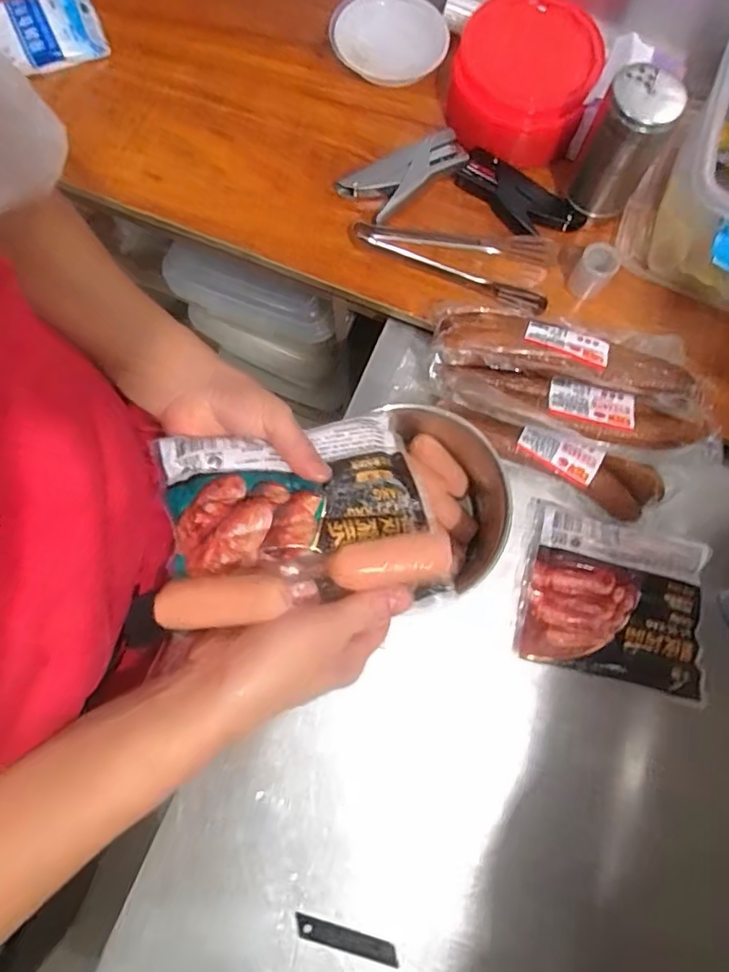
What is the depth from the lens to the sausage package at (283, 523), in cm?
39.1
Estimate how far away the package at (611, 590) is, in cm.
56.5
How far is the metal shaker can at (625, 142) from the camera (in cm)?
59.1
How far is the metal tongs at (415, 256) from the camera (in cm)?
63.5
